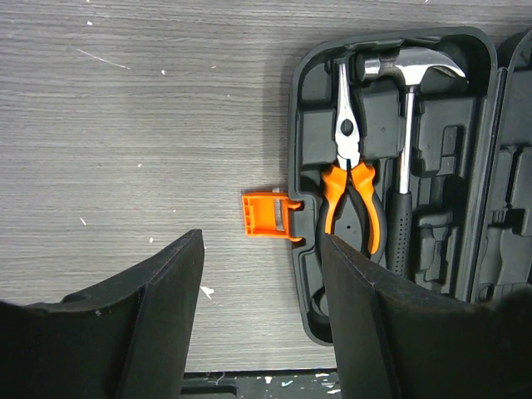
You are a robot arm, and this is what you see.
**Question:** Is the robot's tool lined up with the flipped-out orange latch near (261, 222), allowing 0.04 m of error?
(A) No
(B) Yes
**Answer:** A

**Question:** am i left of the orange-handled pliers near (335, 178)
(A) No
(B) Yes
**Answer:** B

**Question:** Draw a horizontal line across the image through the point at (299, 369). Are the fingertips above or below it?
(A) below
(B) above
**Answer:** B

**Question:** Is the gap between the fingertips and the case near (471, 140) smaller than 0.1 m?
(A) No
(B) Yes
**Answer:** A

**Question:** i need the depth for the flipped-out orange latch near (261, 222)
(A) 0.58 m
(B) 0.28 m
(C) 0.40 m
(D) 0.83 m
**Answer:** B

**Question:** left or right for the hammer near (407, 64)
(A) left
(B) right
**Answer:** B

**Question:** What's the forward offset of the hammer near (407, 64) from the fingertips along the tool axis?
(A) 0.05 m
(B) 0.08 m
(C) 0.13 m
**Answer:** C

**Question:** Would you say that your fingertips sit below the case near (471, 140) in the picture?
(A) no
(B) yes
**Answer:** B

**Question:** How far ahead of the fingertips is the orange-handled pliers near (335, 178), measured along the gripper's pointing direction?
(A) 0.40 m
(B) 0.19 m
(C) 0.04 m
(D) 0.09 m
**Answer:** D

